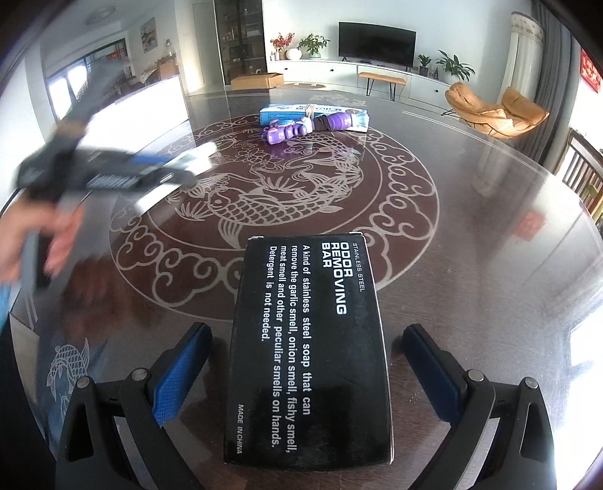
### Guess how far the spot at (360, 70) is from the lens. (in cm)
192.5 cm

### Tell me how much more distant the spot at (381, 132) is than the spot at (189, 394). (in cm)
17.9 cm

### I want to know how far the spot at (401, 244) is from the camera. (in cm)
15.5 cm

### The spot at (126, 288) — depth (cm)?
13.8 cm

### Please estimate how far the spot at (381, 132) lies from the spot at (189, 394). (in cm)
34.9 cm

### If I'm looking through this camera, how far away is the spot at (400, 294) (cm)?
13.2 cm

